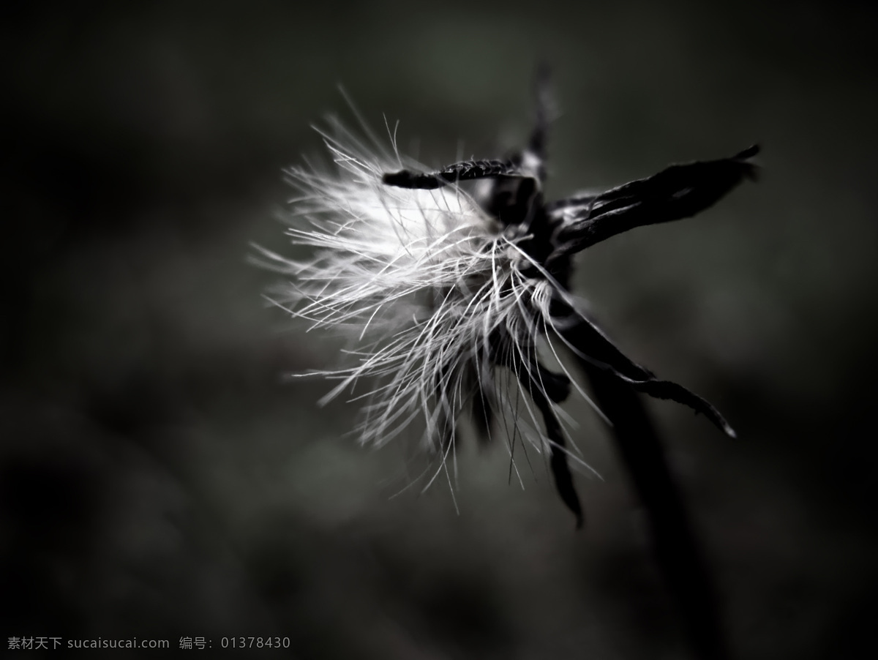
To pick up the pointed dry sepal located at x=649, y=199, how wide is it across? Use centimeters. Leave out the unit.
0.3
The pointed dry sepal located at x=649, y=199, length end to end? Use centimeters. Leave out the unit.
1.3
